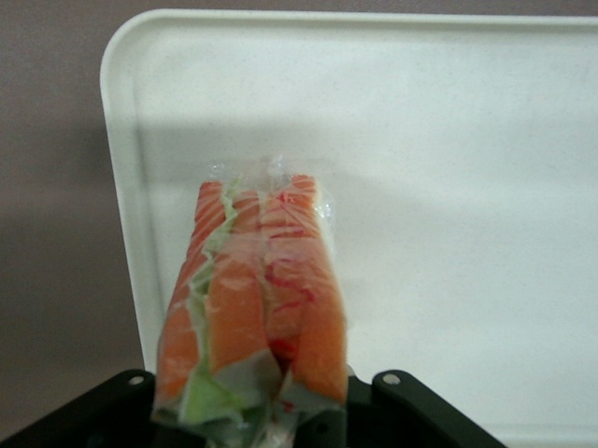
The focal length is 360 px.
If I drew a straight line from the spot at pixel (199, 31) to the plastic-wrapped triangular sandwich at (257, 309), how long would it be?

14.3 cm

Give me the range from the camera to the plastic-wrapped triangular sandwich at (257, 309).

8.5 cm

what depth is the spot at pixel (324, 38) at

16.9 cm

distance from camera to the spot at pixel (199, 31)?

16.7 cm

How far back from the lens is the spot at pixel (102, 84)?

17.2 cm

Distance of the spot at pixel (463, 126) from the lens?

18.2 cm

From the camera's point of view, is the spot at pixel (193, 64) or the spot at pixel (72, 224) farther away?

the spot at pixel (72, 224)

